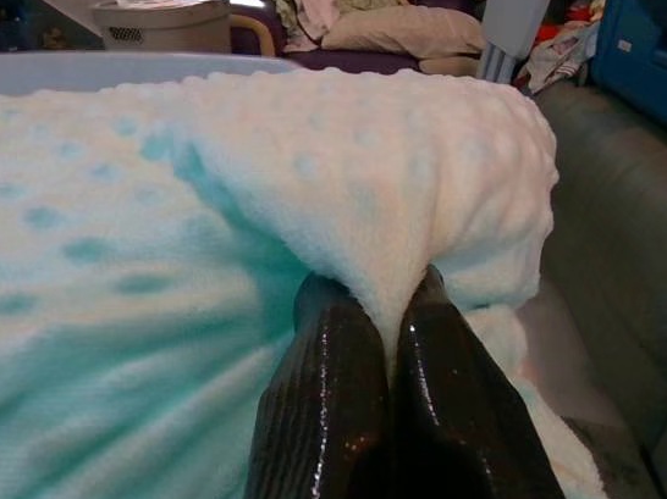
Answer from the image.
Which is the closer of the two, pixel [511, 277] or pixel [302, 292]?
Pixel [302, 292]
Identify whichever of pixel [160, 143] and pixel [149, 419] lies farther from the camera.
Pixel [160, 143]
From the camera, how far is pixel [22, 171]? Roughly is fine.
0.14 m
